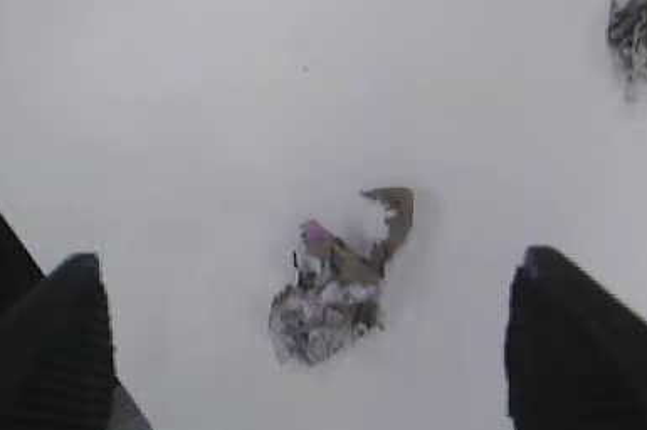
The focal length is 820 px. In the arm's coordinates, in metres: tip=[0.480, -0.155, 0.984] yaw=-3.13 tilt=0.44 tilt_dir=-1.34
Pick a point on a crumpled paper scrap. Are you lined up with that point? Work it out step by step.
Crumpled paper scrap: pixel (341, 286)
Going straight down, the gripper lands at: (348, 166)
Error right in the image ≈ -0.002 m
Error up in the image ≈ -0.041 m
Image right, in the arm's axes = (cos(yaw), sin(yaw)) = (cos(-3.13), sin(-3.13)) = (-1.000, -0.012)
Image up, in the arm's axes = (-sin(yaw), cos(yaw)) = (0.012, -1.000)
Move = error right × image right + error up × image up = -0.002 × (-1.000, -0.012) + (-0.041) × (0.012, -1.000) = (0.002, 0.041) m
New position = tip + move = (0.480, -0.155) + (0.002, 0.041) = (0.482, -0.114) m
Distance to move = √(0.002² + 0.041²) = 0.041 m
Lined up (within 0.02 m)? 0.041 ≥ 0.02, so no
